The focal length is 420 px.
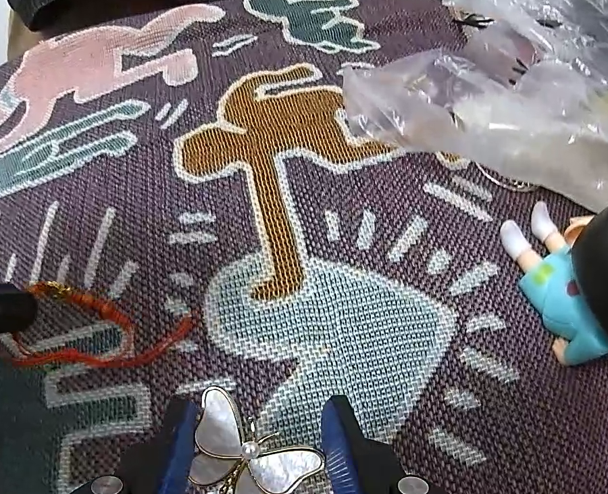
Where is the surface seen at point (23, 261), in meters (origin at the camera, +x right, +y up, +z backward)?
(-0.163, -0.004, -0.205)

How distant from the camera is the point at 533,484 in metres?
0.132

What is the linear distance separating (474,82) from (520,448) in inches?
7.95

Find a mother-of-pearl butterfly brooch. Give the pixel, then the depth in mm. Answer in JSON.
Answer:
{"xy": [250, 457], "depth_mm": 144}

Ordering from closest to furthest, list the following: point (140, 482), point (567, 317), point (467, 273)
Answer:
point (140, 482) → point (567, 317) → point (467, 273)

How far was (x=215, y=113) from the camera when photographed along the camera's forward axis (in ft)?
0.877

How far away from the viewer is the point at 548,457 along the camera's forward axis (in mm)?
138

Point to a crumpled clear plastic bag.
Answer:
[561,109]

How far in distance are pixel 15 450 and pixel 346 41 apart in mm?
367

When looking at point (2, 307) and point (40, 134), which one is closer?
point (2, 307)

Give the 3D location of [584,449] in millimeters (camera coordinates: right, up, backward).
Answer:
(128, -82, -138)

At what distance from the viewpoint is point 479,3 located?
0.756 ft

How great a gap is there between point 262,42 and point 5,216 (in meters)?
0.241

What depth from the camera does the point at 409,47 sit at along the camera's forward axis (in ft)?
1.040

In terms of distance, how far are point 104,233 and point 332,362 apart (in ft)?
0.467

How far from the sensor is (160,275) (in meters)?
0.196

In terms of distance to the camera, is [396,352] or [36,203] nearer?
[396,352]

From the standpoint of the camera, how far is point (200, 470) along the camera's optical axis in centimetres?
14.1

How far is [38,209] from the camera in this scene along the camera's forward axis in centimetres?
22.9
